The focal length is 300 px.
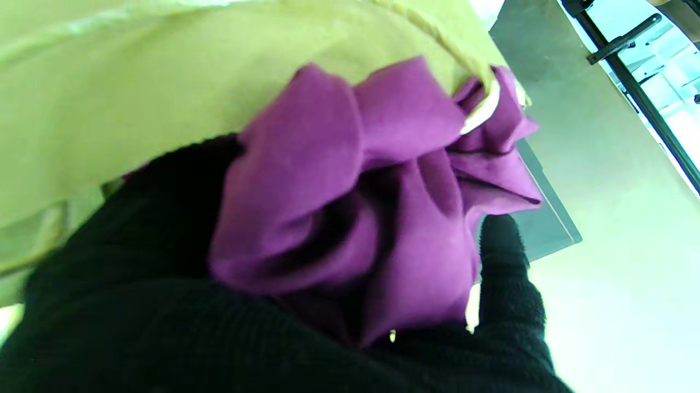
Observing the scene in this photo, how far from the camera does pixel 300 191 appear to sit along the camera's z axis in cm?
6.5

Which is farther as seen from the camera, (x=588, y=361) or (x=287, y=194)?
(x=588, y=361)

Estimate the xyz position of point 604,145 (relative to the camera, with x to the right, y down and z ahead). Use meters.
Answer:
(0.470, -0.087, 0.552)

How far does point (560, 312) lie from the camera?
1.714ft

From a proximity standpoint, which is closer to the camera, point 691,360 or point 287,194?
point 287,194

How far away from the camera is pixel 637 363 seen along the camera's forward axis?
0.48m

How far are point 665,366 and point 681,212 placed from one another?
0.25 metres

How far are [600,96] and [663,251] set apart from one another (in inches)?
11.70

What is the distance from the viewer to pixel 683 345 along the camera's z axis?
0.46 metres

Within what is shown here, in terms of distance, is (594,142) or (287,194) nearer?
(287,194)

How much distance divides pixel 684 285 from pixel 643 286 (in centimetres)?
5.5

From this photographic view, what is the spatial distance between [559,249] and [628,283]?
0.13 m

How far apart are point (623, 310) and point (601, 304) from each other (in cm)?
3.1

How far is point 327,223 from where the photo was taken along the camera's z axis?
74 mm

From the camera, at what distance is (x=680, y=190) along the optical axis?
19.51 inches

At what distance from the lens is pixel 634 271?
498mm

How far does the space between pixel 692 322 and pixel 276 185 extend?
70.8 centimetres

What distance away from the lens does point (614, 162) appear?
0.54 m

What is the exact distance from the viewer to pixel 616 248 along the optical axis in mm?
514

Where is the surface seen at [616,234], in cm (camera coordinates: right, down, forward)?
(46.2, 7.4, 51.8)

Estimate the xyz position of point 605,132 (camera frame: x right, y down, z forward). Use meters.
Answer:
(0.473, -0.112, 0.555)
